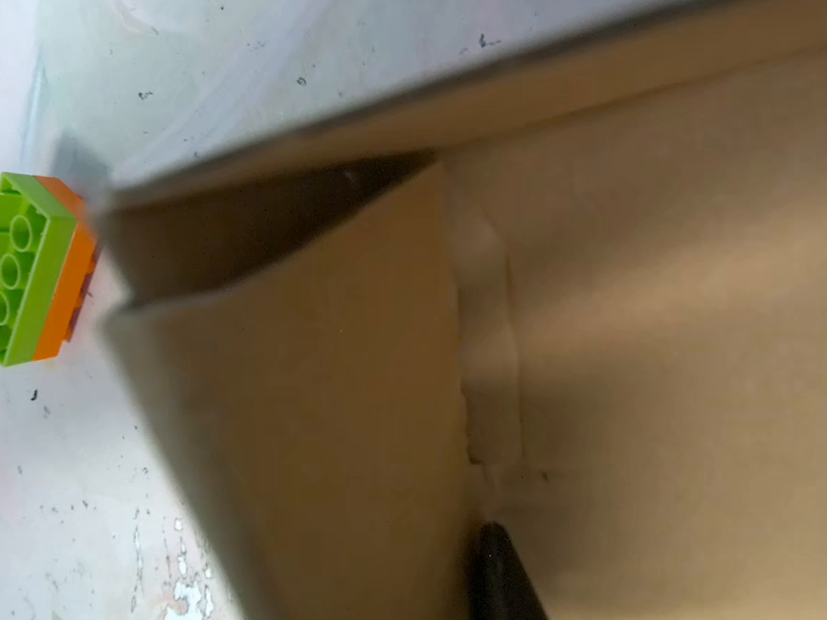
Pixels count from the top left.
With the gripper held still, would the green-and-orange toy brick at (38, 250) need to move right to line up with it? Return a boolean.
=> true
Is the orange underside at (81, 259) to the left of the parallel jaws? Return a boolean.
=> true
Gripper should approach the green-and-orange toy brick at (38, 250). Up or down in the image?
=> up
